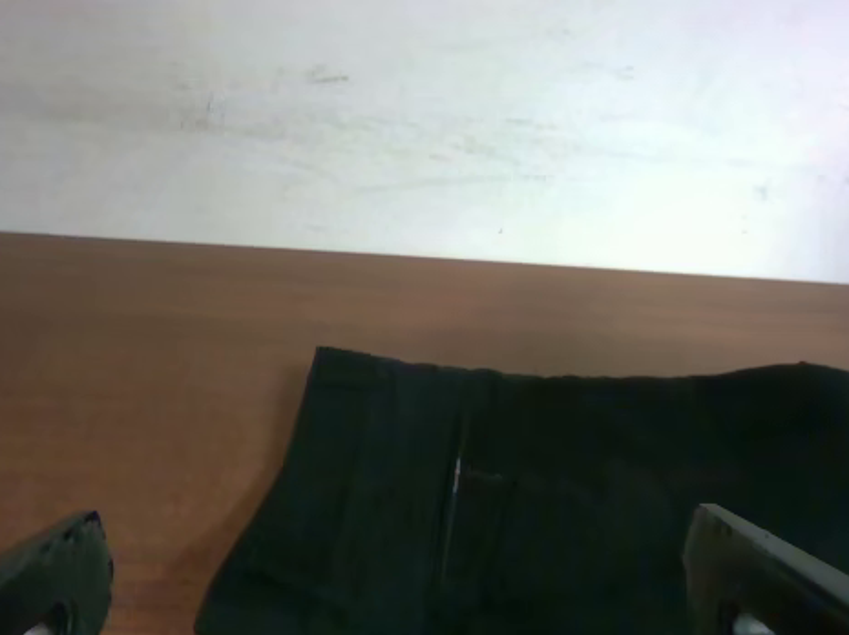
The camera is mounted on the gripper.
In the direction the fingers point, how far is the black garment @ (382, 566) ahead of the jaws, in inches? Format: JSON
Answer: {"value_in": 5.5}
